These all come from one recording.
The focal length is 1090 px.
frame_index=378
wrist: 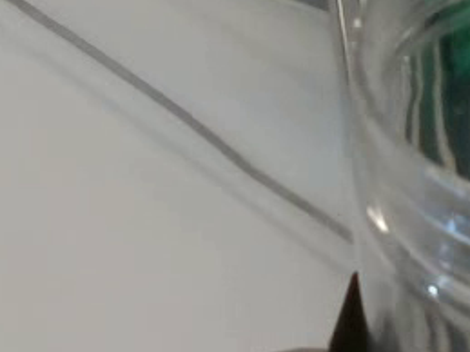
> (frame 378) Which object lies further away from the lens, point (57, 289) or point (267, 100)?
point (267, 100)
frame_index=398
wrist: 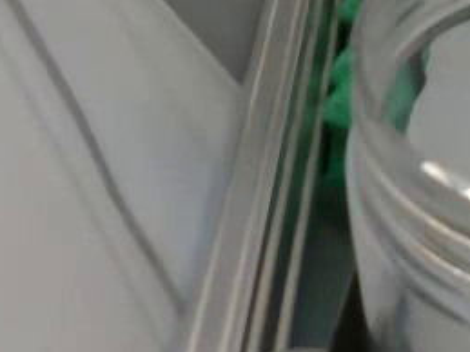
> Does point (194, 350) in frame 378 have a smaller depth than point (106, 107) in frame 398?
yes
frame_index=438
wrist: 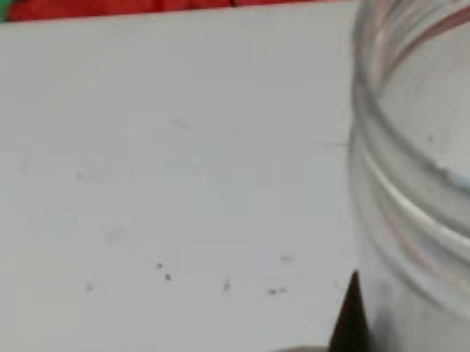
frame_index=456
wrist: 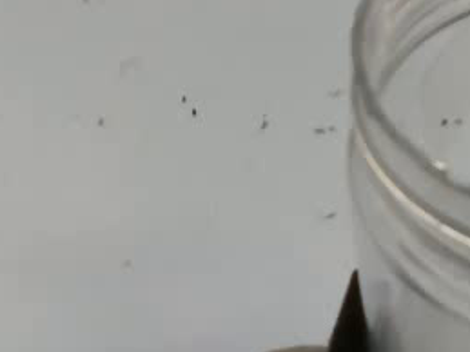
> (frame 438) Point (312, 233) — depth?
about 23.0 inches
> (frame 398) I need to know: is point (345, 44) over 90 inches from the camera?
no
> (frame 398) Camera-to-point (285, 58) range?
about 39.1 inches
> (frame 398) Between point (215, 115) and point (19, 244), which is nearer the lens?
point (19, 244)
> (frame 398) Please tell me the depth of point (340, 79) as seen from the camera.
about 38.9 inches
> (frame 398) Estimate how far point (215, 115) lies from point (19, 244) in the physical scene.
about 11.3 inches
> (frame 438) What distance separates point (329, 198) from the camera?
about 23.8 inches
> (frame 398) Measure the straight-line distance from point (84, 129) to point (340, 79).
about 10.4 inches
